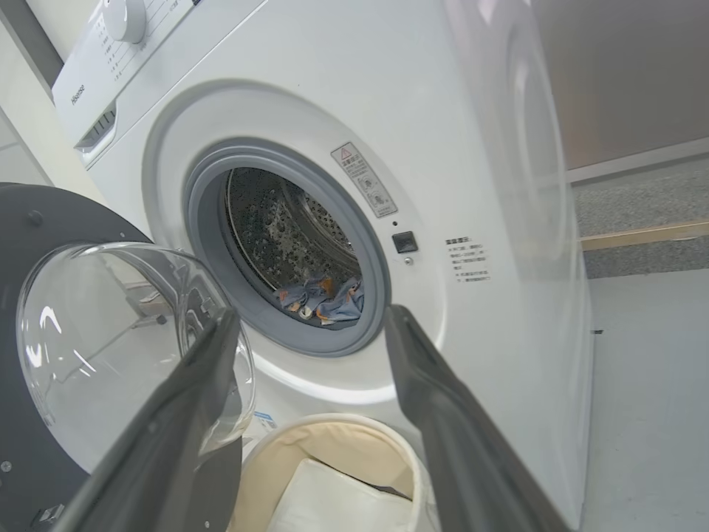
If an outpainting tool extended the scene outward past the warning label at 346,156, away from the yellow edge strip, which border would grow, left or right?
left
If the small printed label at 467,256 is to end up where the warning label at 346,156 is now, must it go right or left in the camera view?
left
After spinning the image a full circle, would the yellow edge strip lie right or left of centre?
right
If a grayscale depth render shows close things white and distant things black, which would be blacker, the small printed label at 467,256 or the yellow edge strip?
the yellow edge strip
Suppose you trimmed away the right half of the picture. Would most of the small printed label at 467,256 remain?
no
